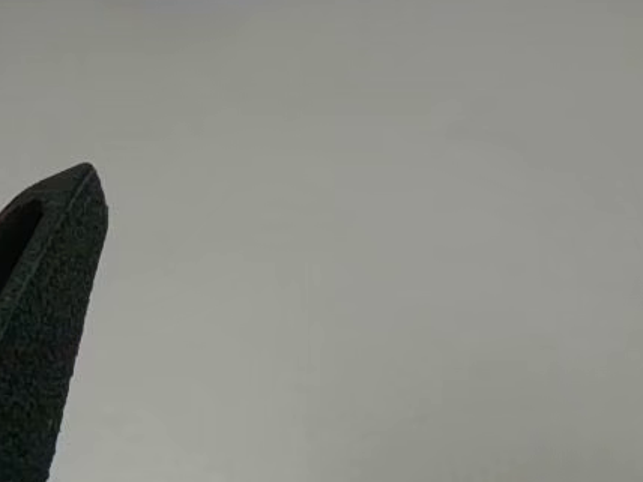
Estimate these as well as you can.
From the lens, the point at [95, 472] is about 10.3 inches away.
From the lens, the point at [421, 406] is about 10.3 inches away.
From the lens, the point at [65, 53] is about 16.8 inches away.
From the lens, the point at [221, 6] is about 17.3 inches away.
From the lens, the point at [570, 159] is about 13.0 inches away.
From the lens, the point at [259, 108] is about 14.8 inches away.
